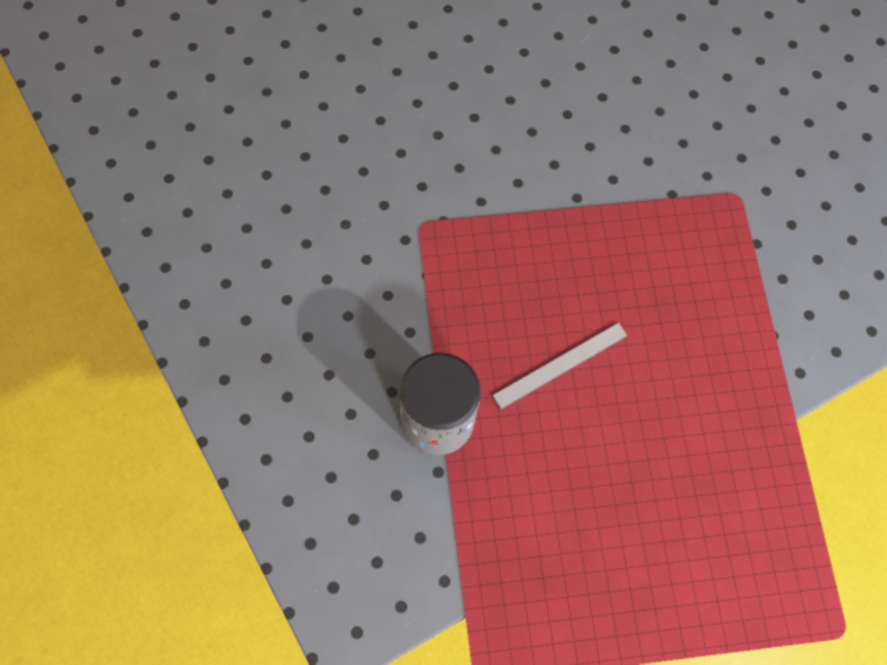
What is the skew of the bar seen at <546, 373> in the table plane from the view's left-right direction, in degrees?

31°

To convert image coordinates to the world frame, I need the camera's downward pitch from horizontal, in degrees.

70°

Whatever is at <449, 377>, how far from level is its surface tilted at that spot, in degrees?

0°

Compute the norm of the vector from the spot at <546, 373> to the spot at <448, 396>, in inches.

6 in

